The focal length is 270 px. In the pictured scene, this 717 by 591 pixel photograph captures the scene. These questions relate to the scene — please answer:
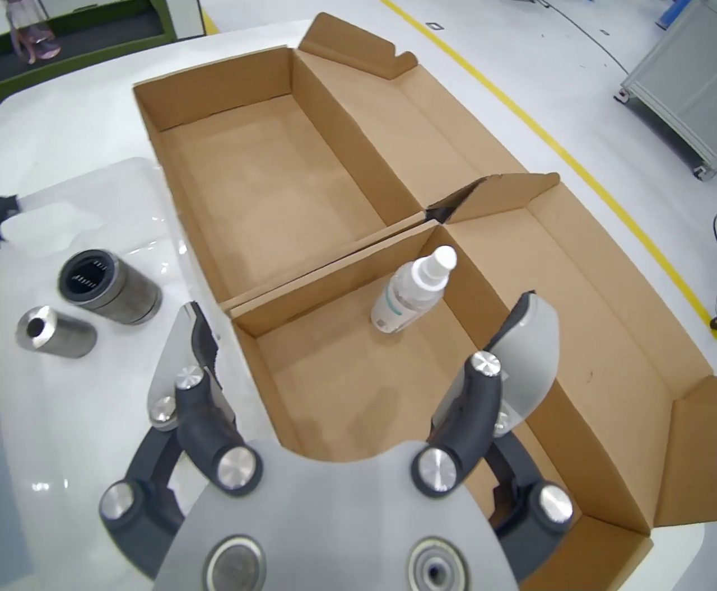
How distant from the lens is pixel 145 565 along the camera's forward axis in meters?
0.054

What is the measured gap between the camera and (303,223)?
0.325 meters

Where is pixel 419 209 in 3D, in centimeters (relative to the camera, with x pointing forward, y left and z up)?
(27.4, -7.3, 8.0)

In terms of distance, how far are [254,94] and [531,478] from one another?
497 millimetres

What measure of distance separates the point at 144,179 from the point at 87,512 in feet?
0.971

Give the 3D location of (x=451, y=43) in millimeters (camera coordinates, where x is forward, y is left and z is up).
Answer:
(1800, -755, 1752)

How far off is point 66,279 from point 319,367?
22.6cm

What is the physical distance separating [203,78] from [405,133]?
273mm

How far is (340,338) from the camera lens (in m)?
0.278

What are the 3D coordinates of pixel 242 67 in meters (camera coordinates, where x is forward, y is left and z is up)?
(0.346, 0.141, 0.295)

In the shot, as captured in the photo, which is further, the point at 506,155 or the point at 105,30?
the point at 105,30

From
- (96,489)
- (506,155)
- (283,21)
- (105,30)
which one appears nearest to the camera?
(96,489)

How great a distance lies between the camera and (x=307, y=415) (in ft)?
0.812

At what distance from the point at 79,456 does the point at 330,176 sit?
15.48 inches

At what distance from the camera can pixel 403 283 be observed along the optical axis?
0.195 m

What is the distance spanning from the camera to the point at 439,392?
0.878 ft

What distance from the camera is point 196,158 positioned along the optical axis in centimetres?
34.8

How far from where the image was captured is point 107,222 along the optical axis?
0.252 metres

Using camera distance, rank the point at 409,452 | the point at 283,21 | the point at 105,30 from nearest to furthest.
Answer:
the point at 409,452, the point at 105,30, the point at 283,21

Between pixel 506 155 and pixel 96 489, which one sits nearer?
pixel 96 489

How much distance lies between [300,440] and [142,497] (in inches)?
7.66

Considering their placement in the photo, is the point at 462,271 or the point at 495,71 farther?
the point at 495,71

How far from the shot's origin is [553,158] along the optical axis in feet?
4.624
